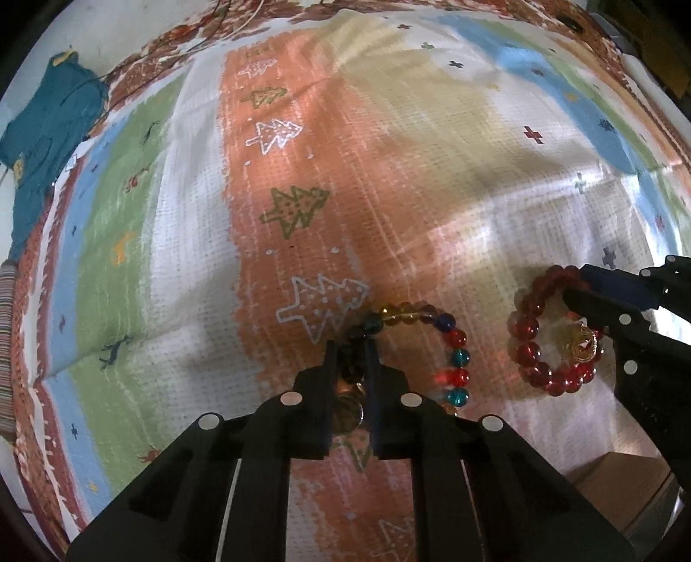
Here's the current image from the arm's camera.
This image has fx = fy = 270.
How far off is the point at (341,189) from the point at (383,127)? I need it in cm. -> 5.9 cm
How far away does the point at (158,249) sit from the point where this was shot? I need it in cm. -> 14.3 cm
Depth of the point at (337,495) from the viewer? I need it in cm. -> 9.4 cm
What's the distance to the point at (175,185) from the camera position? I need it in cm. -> 16.0 cm
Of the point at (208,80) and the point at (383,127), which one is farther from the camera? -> The point at (208,80)
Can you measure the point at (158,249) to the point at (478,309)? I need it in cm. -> 19.5 cm
